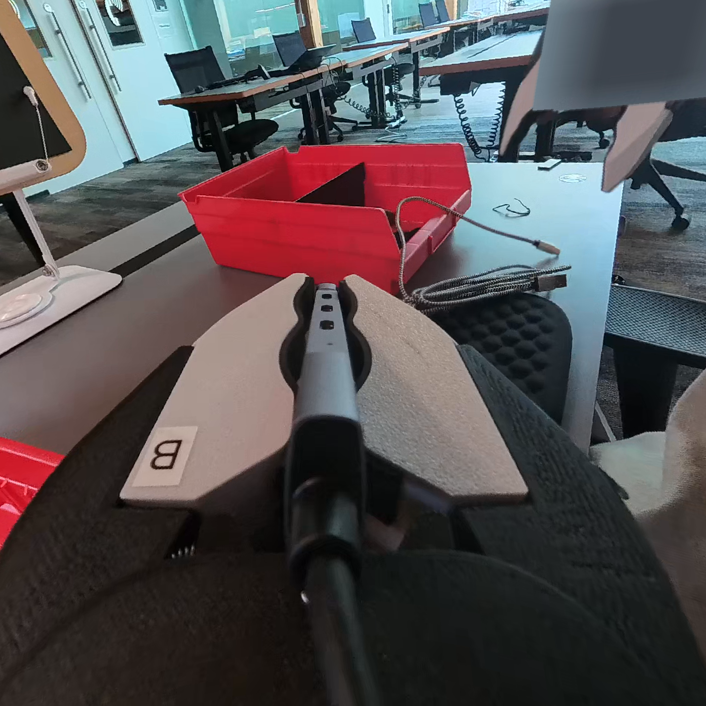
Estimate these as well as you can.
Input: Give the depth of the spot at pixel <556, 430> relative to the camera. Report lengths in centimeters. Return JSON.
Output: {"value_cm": 7.8}
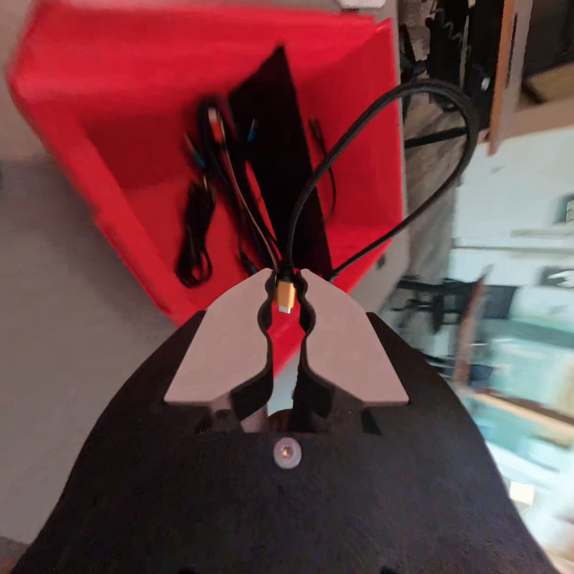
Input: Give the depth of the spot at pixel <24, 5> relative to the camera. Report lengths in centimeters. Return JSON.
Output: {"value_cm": 13.5}
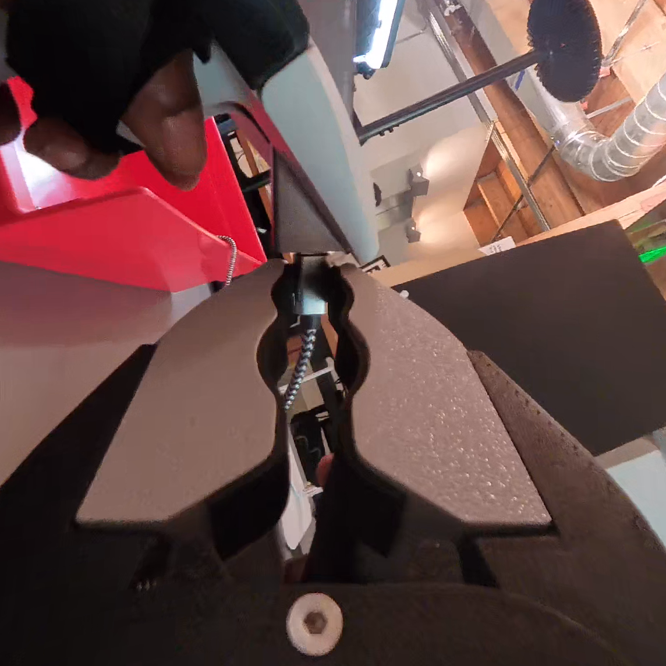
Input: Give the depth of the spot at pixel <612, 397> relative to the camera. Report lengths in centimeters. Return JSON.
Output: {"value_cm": 63.0}
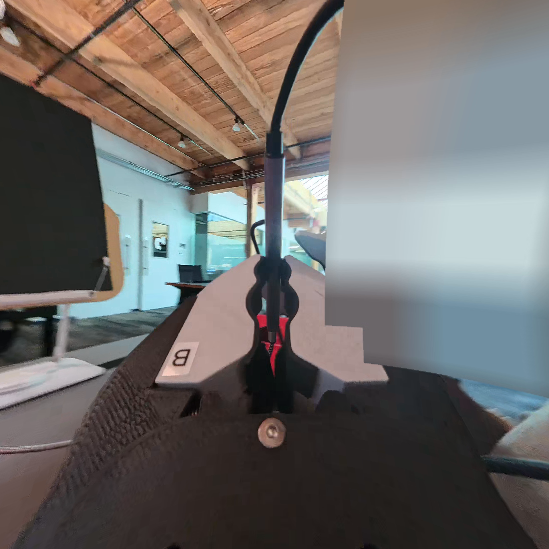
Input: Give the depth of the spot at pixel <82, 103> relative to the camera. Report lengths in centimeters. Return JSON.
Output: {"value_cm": 341.9}
